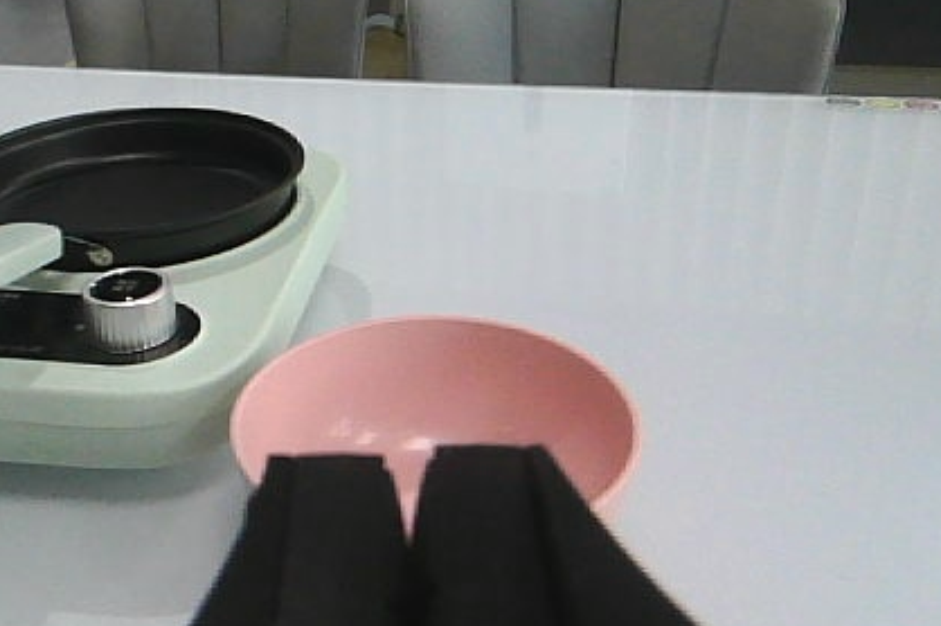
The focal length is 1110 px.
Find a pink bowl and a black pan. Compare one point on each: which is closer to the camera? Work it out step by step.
Pink bowl: at (397, 388), depth: about 41.4 cm
Black pan: at (142, 185), depth: about 55.8 cm
Depths: 41.4 < 55.8
Answer: pink bowl
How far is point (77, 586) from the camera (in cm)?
37.6
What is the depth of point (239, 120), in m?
0.584
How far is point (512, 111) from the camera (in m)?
0.844
